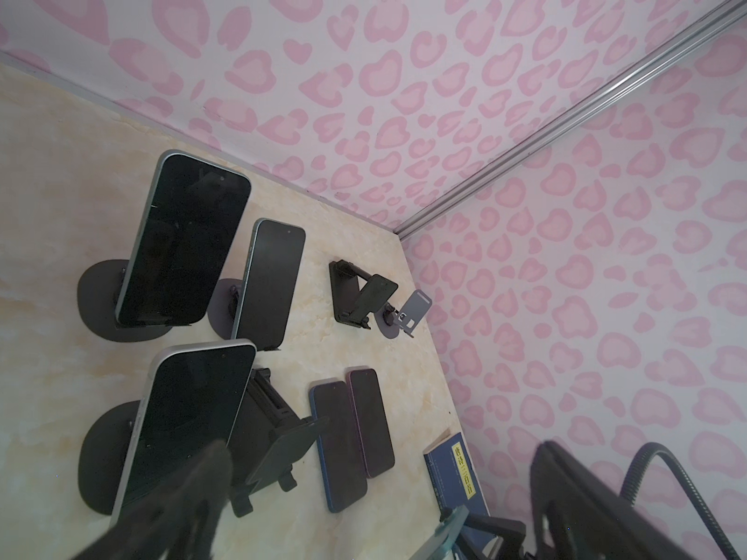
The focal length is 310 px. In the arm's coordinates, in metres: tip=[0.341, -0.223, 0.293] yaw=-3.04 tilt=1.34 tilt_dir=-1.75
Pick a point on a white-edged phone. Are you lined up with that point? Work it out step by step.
White-edged phone: at (197, 380)
Spot straight below the gripper: (78, 542)
Gap right in the picture: about -0.005 m (as if seen from straight overhead; perspective puts the point's pixel right of the landing spot)
Gap up in the picture: about 0.074 m
Picture right, in the arm's axes = (cos(yaw), sin(yaw)) = (cos(-3.04), sin(-3.04)) = (-0.995, -0.101)
Picture up, in the arm's axes = (-sin(yaw), cos(yaw)) = (0.101, -0.995)
Move = gap right * picture right + gap up * picture up = -0.005 * (-0.995, -0.101) + 0.074 * (0.101, -0.995) = (0.012, -0.073) m
Goal = tip + move = (0.341, -0.223) + (0.012, -0.073) = (0.353, -0.296) m
Length of the move = sqrt(0.012^2 + (-0.073)^2) = 0.074 m
Lined up (within 0.02 m)? 0.074 >= 0.02, so no
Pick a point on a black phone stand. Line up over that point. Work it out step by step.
Black phone stand: at (101, 281)
Spot straight below the gripper: (78, 542)
Gap right in the picture: about -0.080 m (as if seen from straight overhead; perspective puts the point's pixel right of the landing spot)
Gap up in the picture: about 0.180 m
Picture right, in the arm's axes = (cos(yaw), sin(yaw)) = (cos(-3.04), sin(-3.04)) = (-0.995, -0.101)
Picture up, in the arm's axes = (-sin(yaw), cos(yaw)) = (0.101, -0.995)
Move = gap right * picture right + gap up * picture up = -0.080 * (-0.995, -0.101) + 0.180 * (0.101, -0.995) = (0.098, -0.171) m
Goal = tip + move = (0.341, -0.223) + (0.098, -0.171) = (0.439, -0.394) m
Length of the move = sqrt(0.098^2 + (-0.171)^2) = 0.197 m
Lined up before moving (within 0.02 m)? 0.197 >= 0.02, so no
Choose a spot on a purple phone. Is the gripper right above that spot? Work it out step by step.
Purple phone: at (365, 397)
Spot straight below the gripper: (78, 542)
Gap right in the picture: about 0.288 m
Gap up in the picture: about 0.190 m
Picture right, in the arm's axes = (cos(yaw), sin(yaw)) = (cos(-3.04), sin(-3.04)) = (-0.995, -0.101)
Picture up, in the arm's axes = (-sin(yaw), cos(yaw)) = (0.101, -0.995)
Move = gap right * picture right + gap up * picture up = 0.288 * (-0.995, -0.101) + 0.190 * (0.101, -0.995) = (-0.267, -0.218) m
Goal = tip + move = (0.341, -0.223) + (-0.267, -0.218) = (0.074, -0.441) m
Length of the move = sqrt((-0.267)^2 + (-0.218)^2) = 0.345 m
Lined up (within 0.02 m)? 0.345 >= 0.02, so no
